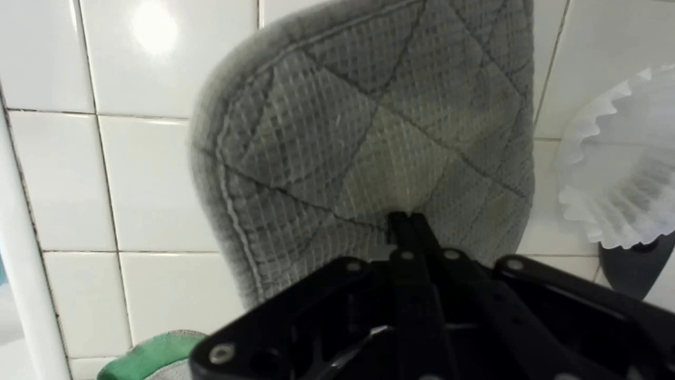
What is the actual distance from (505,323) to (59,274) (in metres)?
0.353

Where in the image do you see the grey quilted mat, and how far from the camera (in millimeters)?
(326, 142), 142 millimeters

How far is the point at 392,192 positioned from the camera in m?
0.163

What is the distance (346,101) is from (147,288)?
0.281 metres

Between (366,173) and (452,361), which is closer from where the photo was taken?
(452,361)

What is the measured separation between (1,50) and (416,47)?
27.0cm

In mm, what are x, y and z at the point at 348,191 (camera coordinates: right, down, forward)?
(3, -1, 155)

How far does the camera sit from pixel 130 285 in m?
0.329

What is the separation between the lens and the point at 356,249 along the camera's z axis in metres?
0.168

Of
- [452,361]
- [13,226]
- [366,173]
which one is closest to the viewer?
[452,361]

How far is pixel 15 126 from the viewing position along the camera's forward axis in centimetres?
26.7

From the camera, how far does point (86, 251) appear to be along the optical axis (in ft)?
1.026

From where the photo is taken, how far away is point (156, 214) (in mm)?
307

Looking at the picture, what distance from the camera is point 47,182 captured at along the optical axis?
11.24 inches

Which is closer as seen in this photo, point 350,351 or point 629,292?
point 350,351

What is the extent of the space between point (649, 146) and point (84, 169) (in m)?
0.460

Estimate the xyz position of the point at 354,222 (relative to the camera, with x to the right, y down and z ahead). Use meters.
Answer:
(0.006, 0.013, 0.163)

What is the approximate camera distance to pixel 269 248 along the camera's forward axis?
0.148 meters
